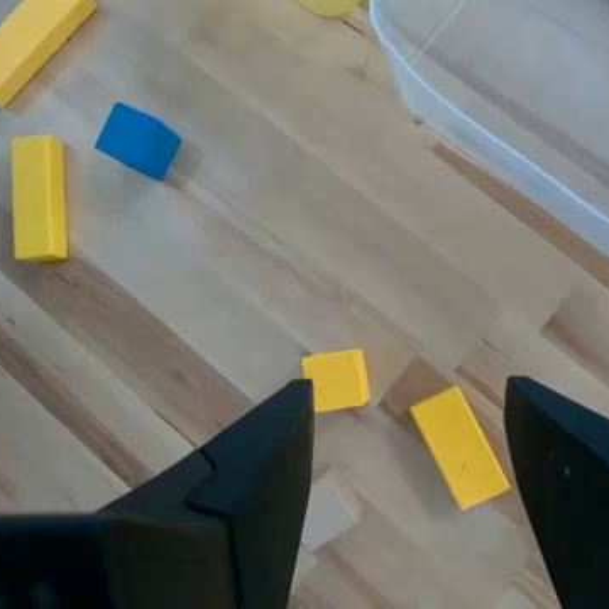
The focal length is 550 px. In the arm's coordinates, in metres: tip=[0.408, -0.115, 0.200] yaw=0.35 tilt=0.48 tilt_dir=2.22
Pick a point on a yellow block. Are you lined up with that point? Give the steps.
Yellow block: at (445, 420)
Going straight down, the gripper lands at: (439, 373)
Error right in the picture: about 0.004 m
Error up in the picture: about -0.024 m
Picture right, in the arm's axes = (cos(yaw), sin(yaw)) = (cos(0.35), sin(0.35)) = (0.939, 0.343)
Picture up, in the arm's axes = (-sin(yaw), cos(yaw)) = (-0.343, 0.939)
Move = error right * picture right + error up * picture up = 0.004 * (0.939, 0.343) + (-0.024) * (-0.343, 0.939) = (0.012, -0.021) m
Goal = tip + move = (0.408, -0.115) + (0.012, -0.021) = (0.420, -0.136) m
Length of the move = sqrt(0.012^2 + (-0.021)^2) = 0.024 m
Lined up (within 0.02 m)? 0.024 >= 0.02, so no
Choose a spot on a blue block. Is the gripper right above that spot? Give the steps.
Blue block: at (137, 141)
Going straight down, the gripper lands at: (439, 373)
Error right in the picture: about -0.167 m
Error up in the picture: about 0.132 m
Picture right, in the arm's axes = (cos(yaw), sin(yaw)) = (cos(0.35), sin(0.35)) = (0.939, 0.343)
Picture up, in the arm's axes = (-sin(yaw), cos(yaw)) = (-0.343, 0.939)
Move = error right * picture right + error up * picture up = -0.167 * (0.939, 0.343) + 0.132 * (-0.343, 0.939) = (-0.202, 0.067) m
Goal = tip + move = (0.408, -0.115) + (-0.202, 0.067) = (0.206, -0.048) m
Length of the move = sqrt((-0.202)^2 + 0.067^2) = 0.213 m
Lined up (within 0.02 m)? 0.213 >= 0.02, so no
